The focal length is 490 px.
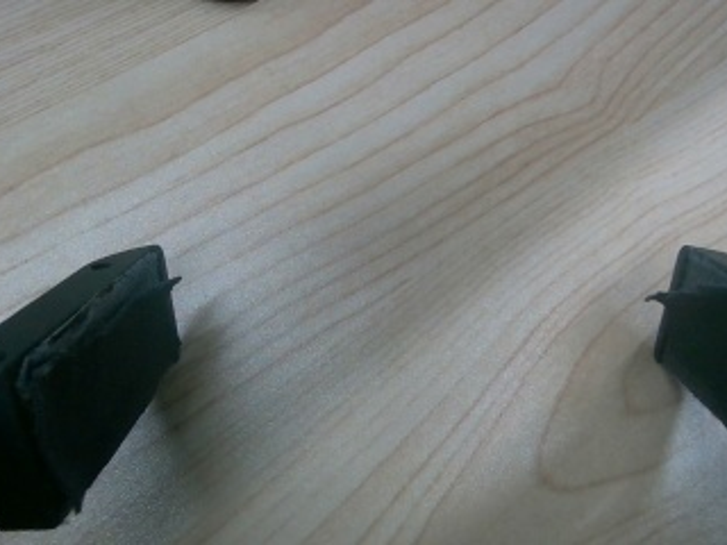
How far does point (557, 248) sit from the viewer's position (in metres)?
0.11

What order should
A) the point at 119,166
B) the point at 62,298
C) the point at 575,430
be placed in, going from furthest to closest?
1. the point at 119,166
2. the point at 575,430
3. the point at 62,298

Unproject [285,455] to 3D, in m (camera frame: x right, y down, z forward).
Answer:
(-0.015, 0.034, 0.093)

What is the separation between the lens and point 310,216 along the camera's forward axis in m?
0.11

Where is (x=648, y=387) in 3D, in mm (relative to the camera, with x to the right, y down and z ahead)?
(57, 23, 97)

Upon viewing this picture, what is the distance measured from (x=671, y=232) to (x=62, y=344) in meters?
0.12

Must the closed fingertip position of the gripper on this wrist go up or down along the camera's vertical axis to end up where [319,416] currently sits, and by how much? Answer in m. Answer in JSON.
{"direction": "down", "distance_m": 0.026}

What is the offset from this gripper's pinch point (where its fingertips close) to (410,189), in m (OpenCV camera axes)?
(-0.003, -0.021, 0.003)

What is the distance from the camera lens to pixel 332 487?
9.1 cm

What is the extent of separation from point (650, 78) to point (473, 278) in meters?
0.07

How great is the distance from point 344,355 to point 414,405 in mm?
17

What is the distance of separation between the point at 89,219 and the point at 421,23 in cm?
9.7

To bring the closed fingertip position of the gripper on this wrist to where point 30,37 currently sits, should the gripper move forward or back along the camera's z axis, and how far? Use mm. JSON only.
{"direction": "forward", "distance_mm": 20}

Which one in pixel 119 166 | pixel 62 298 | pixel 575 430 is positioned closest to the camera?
pixel 62 298

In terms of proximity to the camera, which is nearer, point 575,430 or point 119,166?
point 575,430

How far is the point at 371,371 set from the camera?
0.10m

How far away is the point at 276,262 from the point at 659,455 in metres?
0.09

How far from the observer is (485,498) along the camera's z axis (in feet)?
0.29

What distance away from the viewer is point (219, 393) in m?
0.10

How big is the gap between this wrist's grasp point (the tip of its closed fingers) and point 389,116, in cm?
4.2

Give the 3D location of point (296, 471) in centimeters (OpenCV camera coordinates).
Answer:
(-1.2, 3.7, 9.2)

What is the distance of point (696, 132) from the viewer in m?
0.12

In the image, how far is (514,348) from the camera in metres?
0.10

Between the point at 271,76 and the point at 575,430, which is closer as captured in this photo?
the point at 575,430

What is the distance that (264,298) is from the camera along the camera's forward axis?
105 mm

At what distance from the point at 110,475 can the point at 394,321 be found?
6.1 cm

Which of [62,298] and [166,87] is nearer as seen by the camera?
[62,298]
